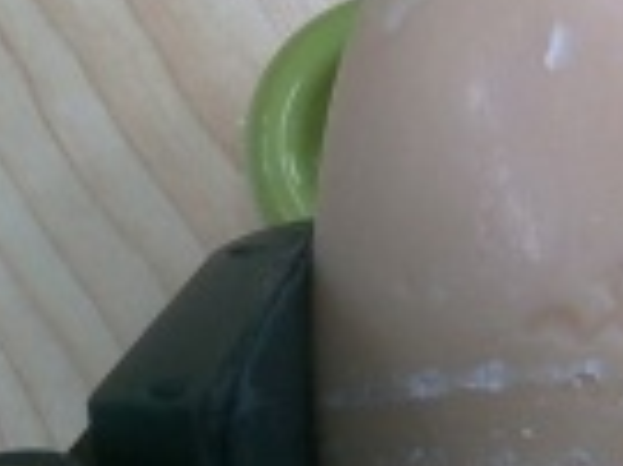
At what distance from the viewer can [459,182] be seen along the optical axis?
77 millimetres

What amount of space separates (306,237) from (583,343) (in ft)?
0.103

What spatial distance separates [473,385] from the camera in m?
0.078

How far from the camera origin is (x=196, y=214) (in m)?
0.177

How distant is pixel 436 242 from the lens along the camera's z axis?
0.256 feet

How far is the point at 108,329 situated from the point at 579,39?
0.395 ft

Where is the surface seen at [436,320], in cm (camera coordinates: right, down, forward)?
(1.0, 0.7, 7.9)

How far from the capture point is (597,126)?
72mm

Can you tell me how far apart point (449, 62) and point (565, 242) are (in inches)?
0.65

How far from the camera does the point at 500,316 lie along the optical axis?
0.076m

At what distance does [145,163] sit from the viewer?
7.03 inches

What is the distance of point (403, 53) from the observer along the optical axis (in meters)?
0.081

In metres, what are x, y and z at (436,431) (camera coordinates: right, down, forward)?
(0.010, 0.016, 0.080)

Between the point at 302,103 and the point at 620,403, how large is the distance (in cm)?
7.7

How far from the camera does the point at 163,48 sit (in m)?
0.180

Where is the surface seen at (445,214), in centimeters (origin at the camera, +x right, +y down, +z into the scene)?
(1.0, -0.1, 7.8)

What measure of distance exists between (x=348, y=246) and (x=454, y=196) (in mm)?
11
